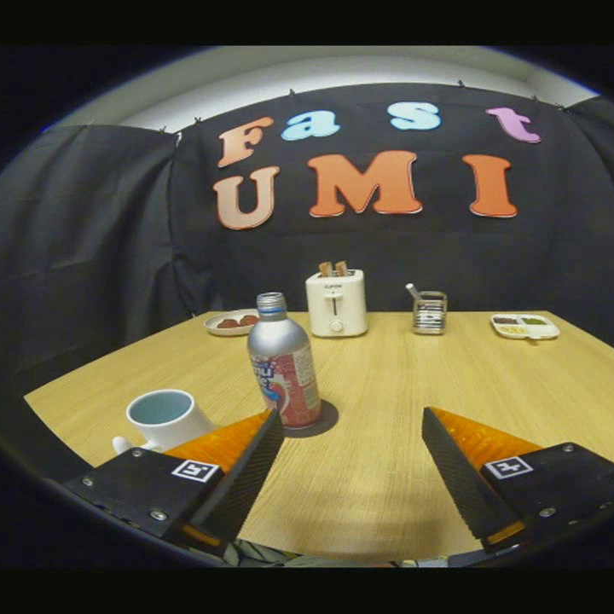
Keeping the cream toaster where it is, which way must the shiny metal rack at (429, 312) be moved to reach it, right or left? Left.
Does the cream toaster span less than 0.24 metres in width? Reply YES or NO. YES.
